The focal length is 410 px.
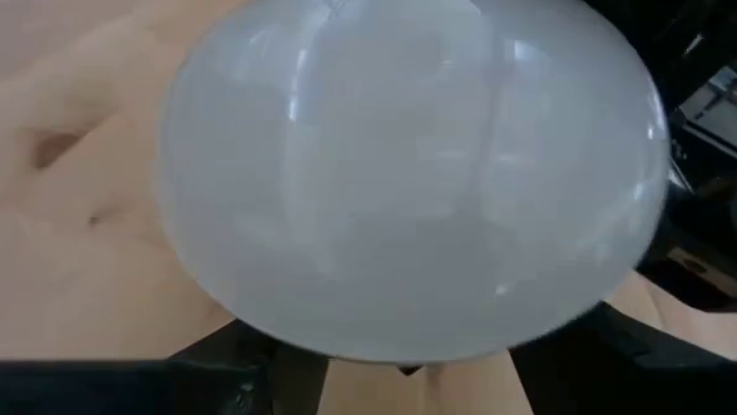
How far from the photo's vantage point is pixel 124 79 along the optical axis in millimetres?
204

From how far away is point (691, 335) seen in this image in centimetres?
26.0

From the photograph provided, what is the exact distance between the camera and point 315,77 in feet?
0.217

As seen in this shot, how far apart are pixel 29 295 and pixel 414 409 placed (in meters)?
0.138

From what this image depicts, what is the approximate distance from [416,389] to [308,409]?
9.2 centimetres

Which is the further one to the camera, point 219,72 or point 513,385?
point 513,385

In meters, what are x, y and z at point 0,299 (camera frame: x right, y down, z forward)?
(-0.112, 0.028, 0.125)

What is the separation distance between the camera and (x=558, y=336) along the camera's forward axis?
0.242 ft

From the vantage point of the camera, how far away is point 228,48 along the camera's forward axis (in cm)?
7.0

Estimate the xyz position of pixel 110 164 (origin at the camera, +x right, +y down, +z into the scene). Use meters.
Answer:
(-0.106, -0.018, 0.170)

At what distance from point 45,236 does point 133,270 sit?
30 millimetres

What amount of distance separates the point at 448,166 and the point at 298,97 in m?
0.026

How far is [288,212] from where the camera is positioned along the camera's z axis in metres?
0.062

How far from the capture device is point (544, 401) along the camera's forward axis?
0.079 m

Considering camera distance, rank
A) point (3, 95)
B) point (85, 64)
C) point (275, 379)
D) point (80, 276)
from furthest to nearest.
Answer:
point (85, 64) > point (3, 95) > point (80, 276) > point (275, 379)

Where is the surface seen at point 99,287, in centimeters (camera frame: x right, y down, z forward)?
(-9.0, 2.7, 13.8)

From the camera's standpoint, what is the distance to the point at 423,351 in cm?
5.8

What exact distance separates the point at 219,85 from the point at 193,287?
104 millimetres

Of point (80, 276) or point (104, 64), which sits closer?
point (80, 276)

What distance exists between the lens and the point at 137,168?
0.173 m

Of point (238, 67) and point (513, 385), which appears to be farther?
point (513, 385)

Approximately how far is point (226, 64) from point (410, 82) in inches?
1.22

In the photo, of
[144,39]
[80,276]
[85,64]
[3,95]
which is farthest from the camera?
[144,39]
